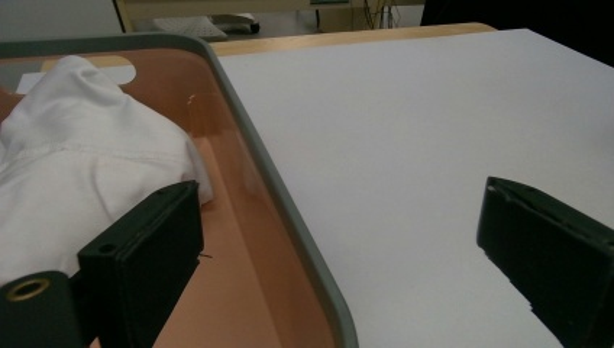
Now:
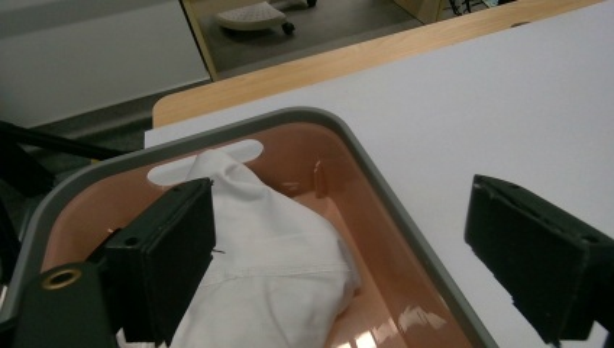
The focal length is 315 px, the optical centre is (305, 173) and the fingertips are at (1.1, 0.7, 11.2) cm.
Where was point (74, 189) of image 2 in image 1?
out of view
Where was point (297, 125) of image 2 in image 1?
[170, 51]
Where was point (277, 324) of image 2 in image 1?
[97, 191]
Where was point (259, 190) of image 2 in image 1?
[118, 96]
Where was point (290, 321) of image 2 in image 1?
[113, 191]
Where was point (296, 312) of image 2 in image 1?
[122, 186]
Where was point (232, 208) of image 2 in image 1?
[84, 108]
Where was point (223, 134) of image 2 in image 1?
[88, 43]
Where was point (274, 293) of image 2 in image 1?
[102, 167]
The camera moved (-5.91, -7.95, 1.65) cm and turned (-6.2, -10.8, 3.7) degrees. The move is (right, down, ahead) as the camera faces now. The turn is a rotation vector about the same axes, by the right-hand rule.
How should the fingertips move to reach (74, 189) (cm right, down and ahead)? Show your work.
Match in image 1: out of view, so can't triangulate
Depth ≈ 19.8 cm
Right of the camera ≈ -14.7 cm
Down from the camera ≈ 1.0 cm
From the fingertips = (right, down, depth) - fingertips = (-14.7, 1.0, 19.8) - (1.1, 0.7, 11.2) = (-15.8, 0.3, 8.6) cm
Between the fingers? no
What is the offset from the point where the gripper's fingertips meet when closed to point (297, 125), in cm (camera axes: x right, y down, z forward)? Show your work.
Match in image 1: (170, 51)
Lens distortion: small
With the camera's turn undone = (170, 51) rotated by (6.2, 10.8, -3.7) degrees = (223, 26)
Parallax in y = 26 - 125 = -99 px
Pixels from centre = 26 - 173 = -147 px
Depth = (focal length * move down - pixels from centre * move ahead) / parallax = (315 * (-7.95) - (-147) * 1.65) / (-99) = (-2504.25 - (-242.55)) / (-99) = -2261.7 / (-99) = 22.8 cm
Right of the camera = (x - centre x) * depth / focal length = (297 - 305) * 22.8 / 315 = -0.6 cm
Down from the camera = (y - centre y) * depth / focal length = (125 - 173) * 22.8 / 315 = -3.5 cm
From the fingertips = (right, down, depth) - fingertips = (-0.6, -3.5, 22.8) - (1.1, 0.7, 11.2) = (-1.7, -4.2, 11.6) cm
Between the fingers? no
